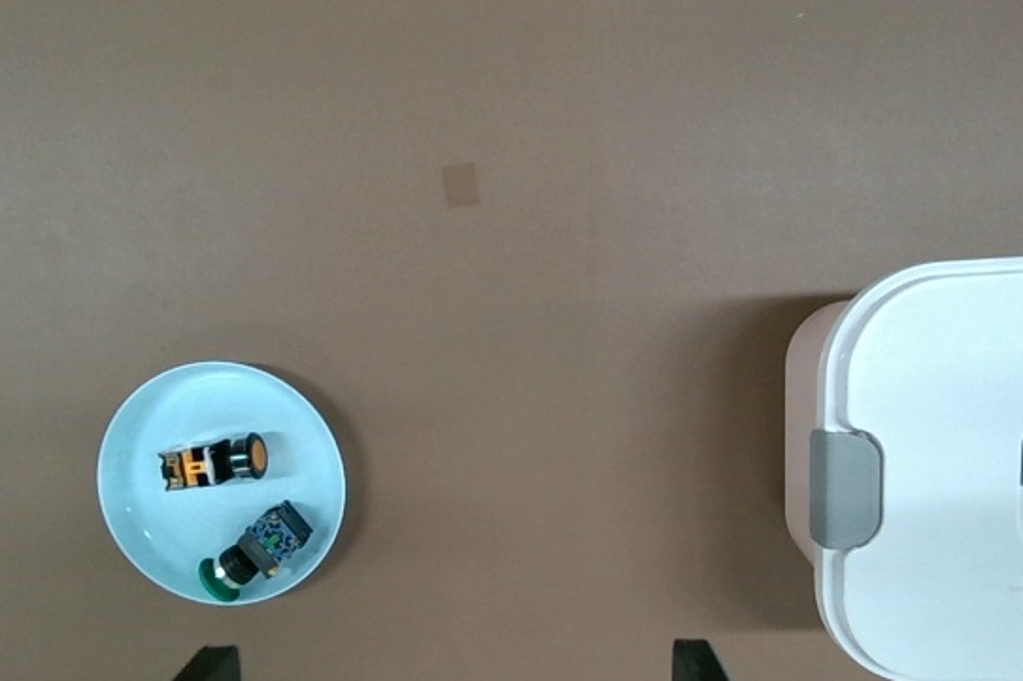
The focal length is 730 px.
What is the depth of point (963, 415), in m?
0.389
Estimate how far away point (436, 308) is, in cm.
53.9
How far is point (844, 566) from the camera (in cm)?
39.9
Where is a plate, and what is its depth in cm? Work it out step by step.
Location: (202, 400)
Edges: (99, 483), (344, 483)
Size in the image = 344 - 99 = 245 px
Actual size ≈ 18.4 cm
Depth = focal length · actual size / size in the image = 730 · 18.4 / 245 = 54.8 cm
